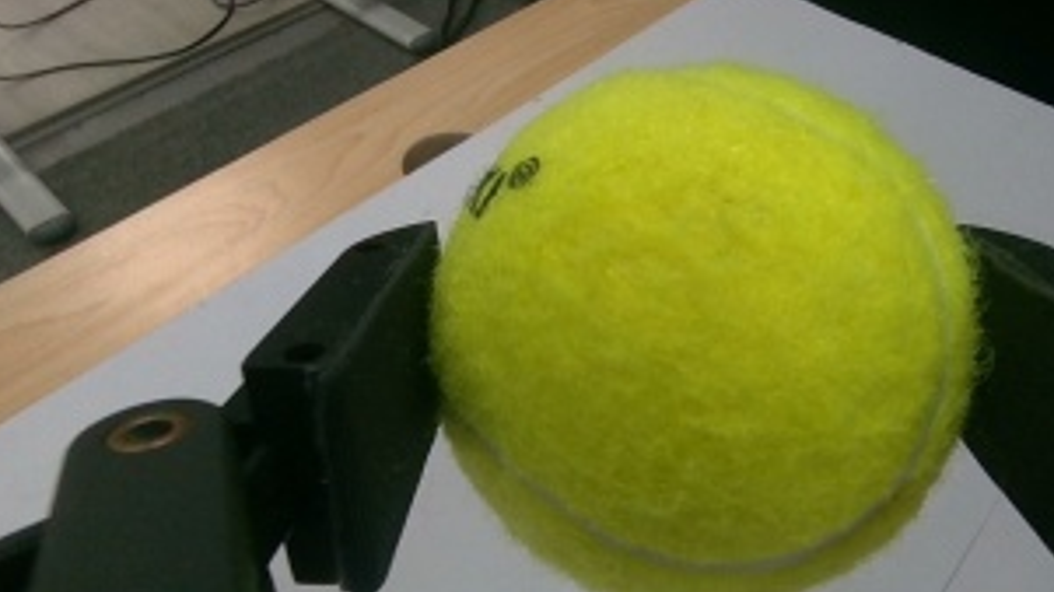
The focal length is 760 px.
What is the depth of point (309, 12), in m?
1.750
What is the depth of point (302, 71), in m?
1.593
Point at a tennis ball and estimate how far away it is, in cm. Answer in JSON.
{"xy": [702, 288], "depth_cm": 8.2}
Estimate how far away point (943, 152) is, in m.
0.405
